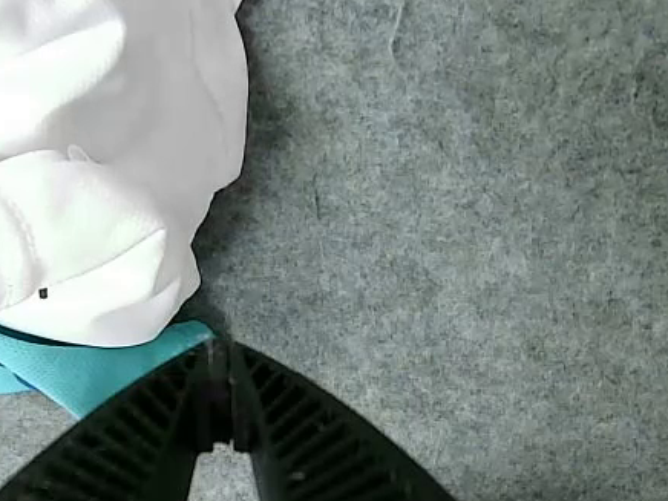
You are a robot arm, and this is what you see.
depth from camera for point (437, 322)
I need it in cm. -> Roughly 28.4 cm from the viewpoint.
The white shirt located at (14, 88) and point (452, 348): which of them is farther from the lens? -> Point (452, 348) is more distant.
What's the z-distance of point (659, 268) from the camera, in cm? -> It's roughly 28.0 cm from the lens.
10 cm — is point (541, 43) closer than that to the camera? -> no
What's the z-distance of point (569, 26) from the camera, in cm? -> That's 27.5 cm.
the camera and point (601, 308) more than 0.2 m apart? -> yes
